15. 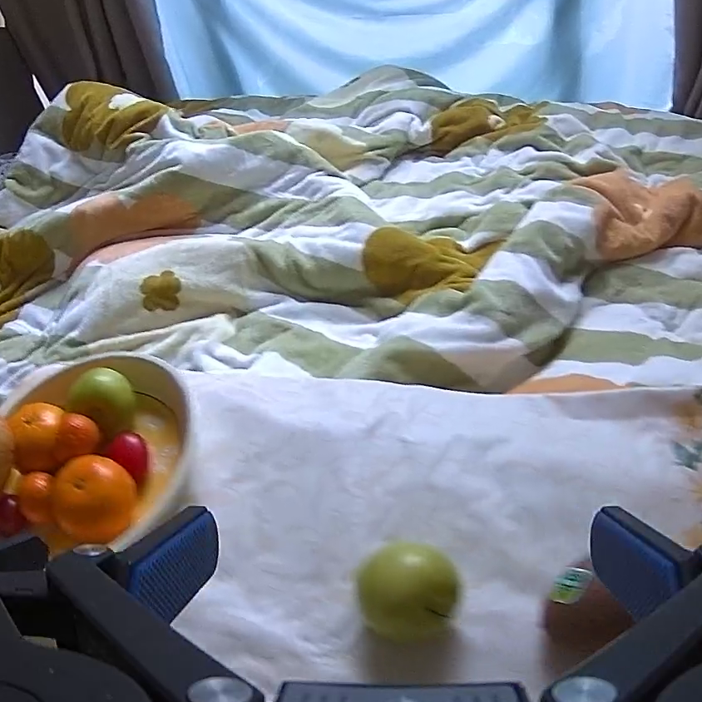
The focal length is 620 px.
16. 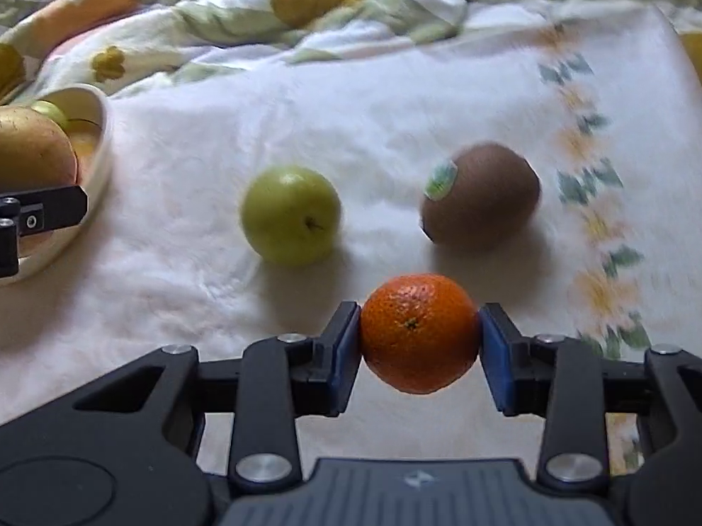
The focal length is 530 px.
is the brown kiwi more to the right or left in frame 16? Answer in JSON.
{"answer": "right"}

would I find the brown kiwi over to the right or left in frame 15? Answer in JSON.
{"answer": "right"}

